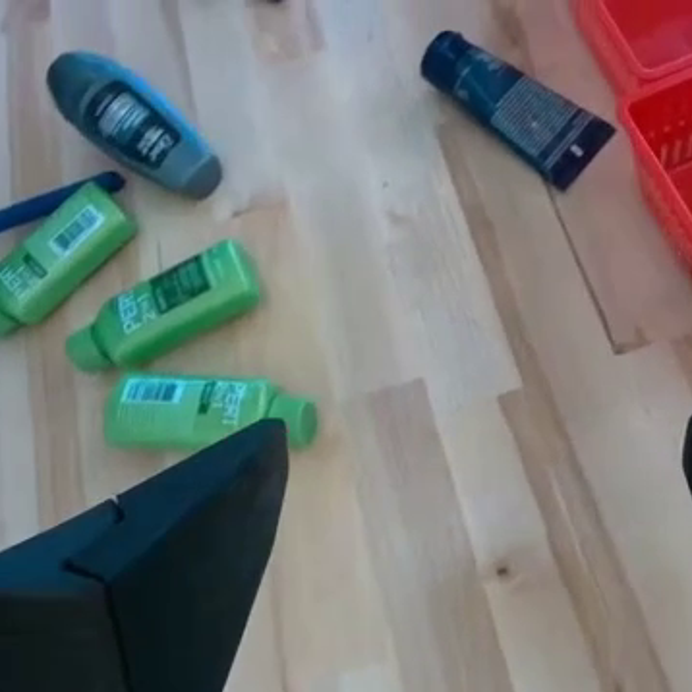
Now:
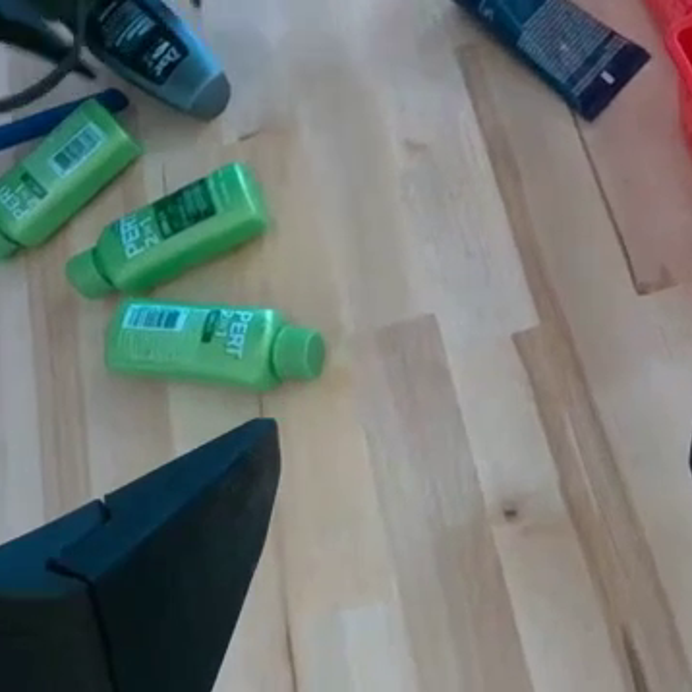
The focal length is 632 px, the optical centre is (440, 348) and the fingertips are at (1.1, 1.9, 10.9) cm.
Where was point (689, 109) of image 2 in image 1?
[644, 173]
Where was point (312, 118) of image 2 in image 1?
[300, 195]
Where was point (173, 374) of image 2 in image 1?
[170, 445]
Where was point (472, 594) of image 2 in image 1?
[467, 655]
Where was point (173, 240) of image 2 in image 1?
[169, 315]
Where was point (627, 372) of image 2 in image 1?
[608, 429]
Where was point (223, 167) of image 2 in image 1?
[216, 243]
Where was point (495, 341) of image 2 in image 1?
[481, 403]
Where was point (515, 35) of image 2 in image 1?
[488, 114]
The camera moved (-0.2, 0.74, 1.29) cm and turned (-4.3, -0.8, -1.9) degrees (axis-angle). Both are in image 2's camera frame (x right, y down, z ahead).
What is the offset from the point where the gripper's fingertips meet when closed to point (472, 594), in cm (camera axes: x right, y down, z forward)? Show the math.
Match in image 1: (467, 655)
Lens distortion: small
Corrected for the turn = (467, 655) rotated by (4.3, 0.8, 1.9) degrees = (466, 599)
Parallax in x = 466 - 472 = -6 px, too small to triangulate
Depth ≈ 25.3 cm
Right of the camera = (x - centre x) · depth / focal length = (472 - 440) · 25.3 / 632 = 1.3 cm
Down from the camera = (y - centre y) · depth / focal length = (594 - 348) · 25.3 / 632 = 9.8 cm
Offset = (right, down, depth) - fingertips = (1.3, 9.8, 25.3) - (1.1, 1.9, 10.9) = (0.2, 7.9, 14.4) cm
Between the fingers? no
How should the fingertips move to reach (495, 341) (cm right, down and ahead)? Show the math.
Match in image 1: (481, 403)
Lens distortion: small
Corrected for the turn = (481, 403) rotated by (4.3, 0.8, 1.9) degrees = (489, 357)
Parallax in y = 357 - 341 = 16 px
Pixels from centre = 357 - 348 = 9 px
Depth = (focal length · move down - pixels from centre · move ahead) / parallax = (632 · 0.74 - 9 · 1.29) / 16 = (467.68 - 11.61) / 16 = 456.07 / 16 = 28.5 cm
Right of the camera = (x - centre x) · depth / focal length = (495 - 440) · 28.5 / 632 = 2.5 cm
Down from the camera = (y - centre y) · depth / focal length = (341 - 348) · 28.5 / 632 = -0.3 cm
Offset = (right, down, depth) - fingertips = (2.5, -0.3, 28.5) - (1.1, 1.9, 10.9) = (1.4, -2.2, 17.6) cm
Between the fingers? no
